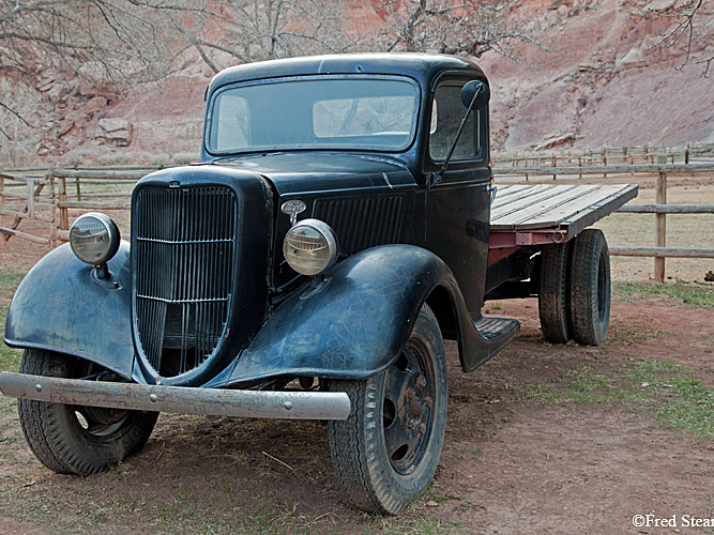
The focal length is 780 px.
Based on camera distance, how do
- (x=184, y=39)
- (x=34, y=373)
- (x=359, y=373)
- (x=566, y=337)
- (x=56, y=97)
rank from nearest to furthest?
(x=359, y=373) < (x=34, y=373) < (x=566, y=337) < (x=184, y=39) < (x=56, y=97)

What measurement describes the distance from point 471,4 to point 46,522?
14.3 metres

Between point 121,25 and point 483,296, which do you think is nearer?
point 483,296

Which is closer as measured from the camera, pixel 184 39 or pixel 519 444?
pixel 519 444

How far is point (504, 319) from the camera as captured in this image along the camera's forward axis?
15.8ft

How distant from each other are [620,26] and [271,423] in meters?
58.8

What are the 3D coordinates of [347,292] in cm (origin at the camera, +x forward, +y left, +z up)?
(315, 4, -10)

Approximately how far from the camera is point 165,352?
3.31m

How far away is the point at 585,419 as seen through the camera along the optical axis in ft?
14.7

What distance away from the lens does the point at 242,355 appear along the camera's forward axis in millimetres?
3168

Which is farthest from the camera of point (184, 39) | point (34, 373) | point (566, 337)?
point (184, 39)

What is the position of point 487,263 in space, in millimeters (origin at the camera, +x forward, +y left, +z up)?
(5181, -867, 25)

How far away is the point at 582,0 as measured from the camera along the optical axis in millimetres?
62018

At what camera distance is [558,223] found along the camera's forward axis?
508cm

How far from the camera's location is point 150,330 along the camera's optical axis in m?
3.31

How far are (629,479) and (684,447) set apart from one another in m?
0.60

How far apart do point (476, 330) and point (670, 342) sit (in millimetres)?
3126

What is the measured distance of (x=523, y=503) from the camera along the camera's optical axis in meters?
3.32

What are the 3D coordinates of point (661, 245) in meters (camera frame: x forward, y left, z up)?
(9.67, -3.75, 0.27)

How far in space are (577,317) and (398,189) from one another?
2.84 m

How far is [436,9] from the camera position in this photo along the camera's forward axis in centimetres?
1482

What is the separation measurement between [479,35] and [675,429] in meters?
12.0

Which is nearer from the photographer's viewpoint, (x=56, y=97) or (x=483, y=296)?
(x=483, y=296)
